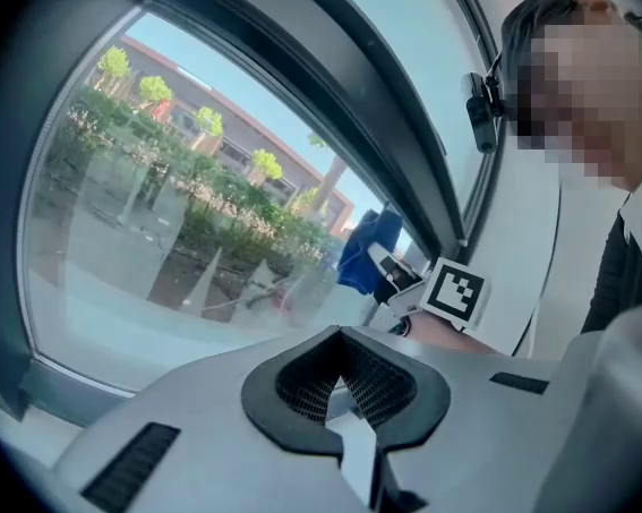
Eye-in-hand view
Operator: Which of the spot at pixel (384,93) and the blue cloth near (362,255) is at the greater distance from the camera?
1) the blue cloth near (362,255)
2) the spot at pixel (384,93)
Robot: 1
Operator: Which has more distance from the camera: the spot at pixel (374,398) or the spot at pixel (223,219)?
1) the spot at pixel (374,398)
2) the spot at pixel (223,219)
Robot: 2
Operator: Give me the depth of the spot at pixel (390,258).
1) 0.24 m
2) 0.05 m
3) 0.11 m
4) 0.51 m
Robot: 1
Operator: Estimate the distance between the camera and the spot at pixel (244,205).
1) 0.23 m
2) 0.50 m
Robot: 1
Operator: Which has the larger distance to the camera, the spot at pixel (211,147) or the spot at pixel (283,147)?
1) the spot at pixel (283,147)
2) the spot at pixel (211,147)
Robot: 1
